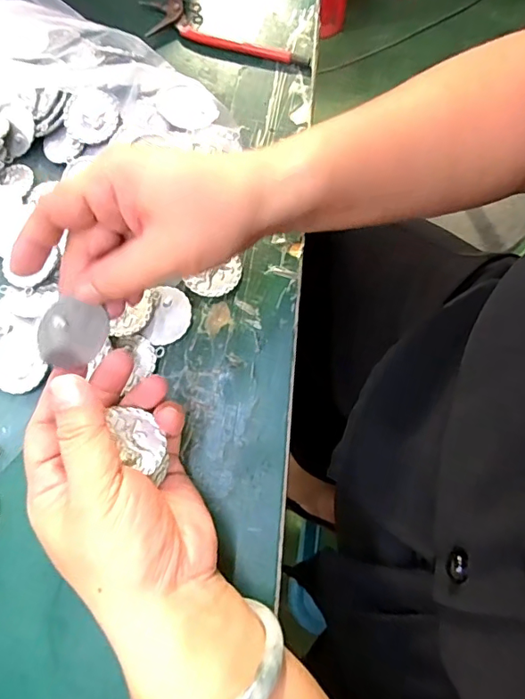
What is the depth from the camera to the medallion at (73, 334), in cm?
24.8
